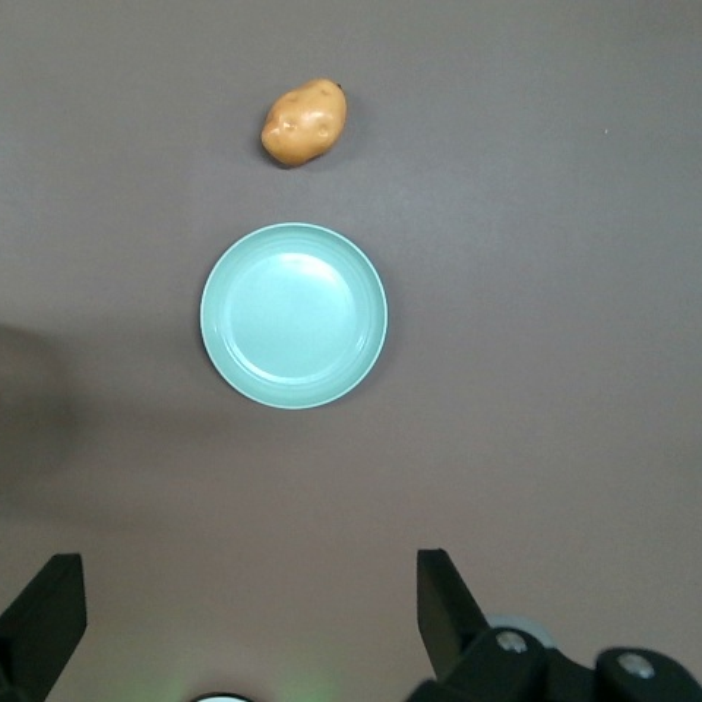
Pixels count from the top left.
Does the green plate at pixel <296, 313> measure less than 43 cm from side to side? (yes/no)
yes
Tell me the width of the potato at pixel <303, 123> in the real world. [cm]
9 cm
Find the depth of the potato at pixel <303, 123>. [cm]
54 cm
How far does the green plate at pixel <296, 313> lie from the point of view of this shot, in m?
0.61 m
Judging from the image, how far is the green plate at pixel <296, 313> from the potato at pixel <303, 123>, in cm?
19 cm
